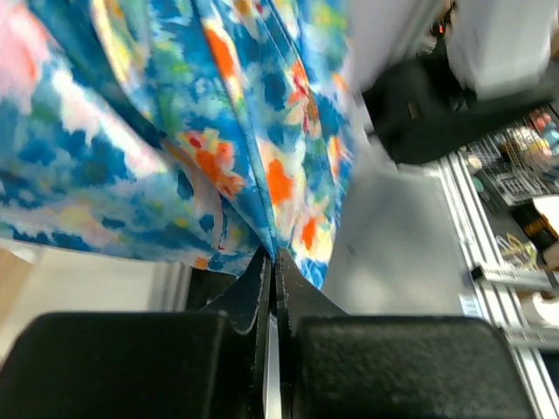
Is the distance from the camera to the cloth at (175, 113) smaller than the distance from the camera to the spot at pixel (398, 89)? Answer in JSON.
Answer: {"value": true}
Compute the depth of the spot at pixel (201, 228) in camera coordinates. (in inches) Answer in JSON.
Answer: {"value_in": 5}
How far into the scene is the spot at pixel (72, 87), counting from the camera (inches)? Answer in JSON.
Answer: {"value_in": 4}
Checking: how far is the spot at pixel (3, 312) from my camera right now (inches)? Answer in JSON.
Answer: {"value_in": 16}
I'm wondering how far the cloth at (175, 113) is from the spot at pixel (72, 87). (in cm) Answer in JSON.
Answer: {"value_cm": 3}
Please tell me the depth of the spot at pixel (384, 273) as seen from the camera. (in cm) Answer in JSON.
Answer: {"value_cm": 57}
